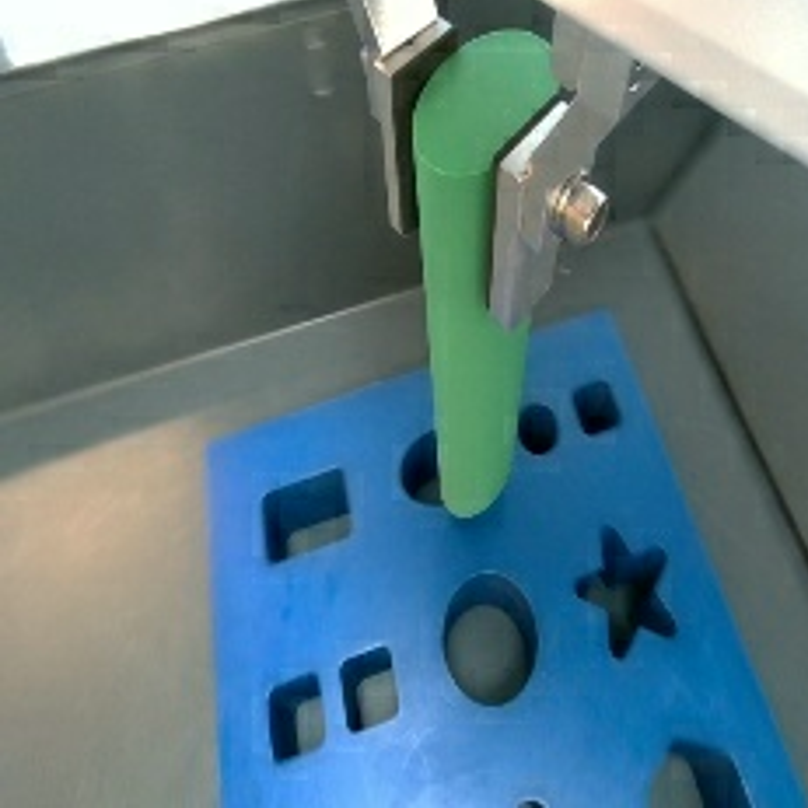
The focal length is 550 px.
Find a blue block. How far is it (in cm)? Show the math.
Pixel: (631, 652)
Opposite edges: (215, 581), (708, 560)
Size in the image = √((708 − 215)² + (581 − 560)²) = 493 px
Real size ≈ 23.5 cm
Depth = focal length × real size ÷ size in the image = 550 × 23.5 ÷ 493 = 26.2 cm
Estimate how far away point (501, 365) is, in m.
0.166
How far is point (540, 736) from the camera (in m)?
0.230
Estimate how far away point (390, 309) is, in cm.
38.0
